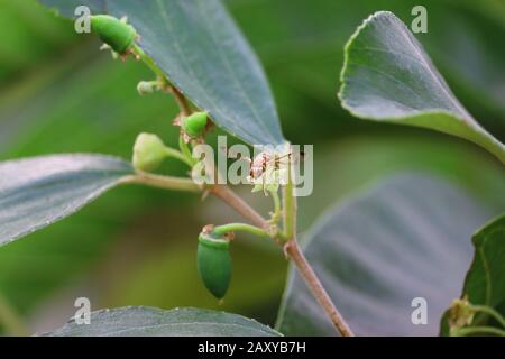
Query: Could you estimate how far the green leaf seen at x=165, y=324 is from the camera?
A) 22.3 centimeters B) 15.7 centimeters
Result: A) 22.3 centimeters
Query: I want to know how far the point at x=208, y=82 is from the camera.
A) 12.7 centimeters B) 26.4 centimeters
Result: B) 26.4 centimeters
Query: distance camera the green fruit on stem seen at x=214, y=264
A) 23.4 centimeters B) 64.2 centimeters C) 38.7 centimeters D) 106.3 centimeters
Result: A) 23.4 centimeters
Query: What depth does the camera see the plant branch seen at x=253, y=212 at?
A) 24.1 centimeters B) 14.0 centimeters
Result: A) 24.1 centimeters
Query: Camera-to-wasp range?
A) 46.7 centimeters B) 23.5 centimeters
Result: B) 23.5 centimeters
